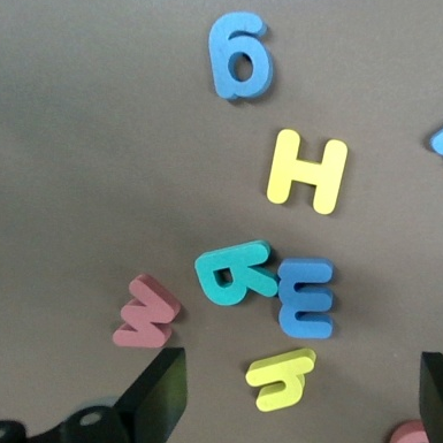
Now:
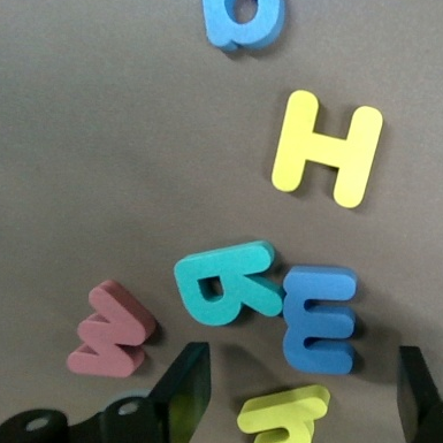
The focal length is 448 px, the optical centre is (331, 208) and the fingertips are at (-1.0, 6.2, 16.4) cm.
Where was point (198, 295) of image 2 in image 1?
[213, 282]
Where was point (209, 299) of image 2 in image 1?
[222, 285]
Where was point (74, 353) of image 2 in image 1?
[117, 331]
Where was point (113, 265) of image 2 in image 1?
[146, 262]
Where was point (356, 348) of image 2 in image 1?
[334, 318]
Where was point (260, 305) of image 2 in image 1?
[261, 288]
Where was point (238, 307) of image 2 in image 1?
[244, 291]
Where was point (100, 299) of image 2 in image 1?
[138, 288]
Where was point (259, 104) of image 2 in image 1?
[255, 138]
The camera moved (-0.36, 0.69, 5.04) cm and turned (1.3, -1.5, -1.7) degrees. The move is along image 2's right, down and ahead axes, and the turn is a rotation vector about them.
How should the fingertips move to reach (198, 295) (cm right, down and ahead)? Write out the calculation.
In image 1: (213, 282)
Lens distortion: small
Corrected for the turn = (213, 282) rotated by (-1.3, 1.5, 1.7) degrees = (223, 289)
Parallax in x = 223 - 198 = 25 px
Pixels from centre = 223 - 331 = -108 px
Depth = (focal length × move right - pixels from centre × move ahead) / parallax = (448 × (-0.36) - (-108) × 5.04) / 25 = (-161.28 - (-544.32)) / 25 = 383.04 / 25 = 15.3 cm
Right of the camera = (x - centre x) × depth / focal length = (198 - 331) × 15.3 / 448 = -4.5 cm
Down from the camera = (y - centre y) × depth / focal length = (295 - 208) × 15.3 / 448 = 3.0 cm
From the fingertips = (right, down, depth) - fingertips = (-4.5, 3.0, 15.3) - (-1.0, 6.2, 16.4) = (-3.5, -3.2, -1.1) cm
Between the fingers? no
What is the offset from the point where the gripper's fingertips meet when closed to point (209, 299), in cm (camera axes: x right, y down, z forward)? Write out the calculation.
In image 1: (222, 285)
Lens distortion: small
Corrected for the turn = (222, 285) rotated by (-1.3, 1.5, 1.7) degrees = (232, 292)
Parallax in x = 232 - 209 = 23 px
Pixels from centre = 232 - 331 = -99 px
Depth = (focal length × move right - pixels from centre × move ahead) / parallax = (448 × (-0.36) - (-99) × 5.04) / 23 = (-161.28 - (-498.96)) / 23 = 337.68 / 23 = 14.7 cm
Right of the camera = (x - centre x) × depth / focal length = (209 - 331) × 14.7 / 448 = -4.0 cm
Down from the camera = (y - centre y) × depth / focal length = (299 - 208) × 14.7 / 448 = 3.0 cm
From the fingertips = (right, down, depth) - fingertips = (-4.0, 3.0, 14.7) - (-1.0, 6.2, 16.4) = (-3.0, -3.2, -1.7) cm
Between the fingers? no
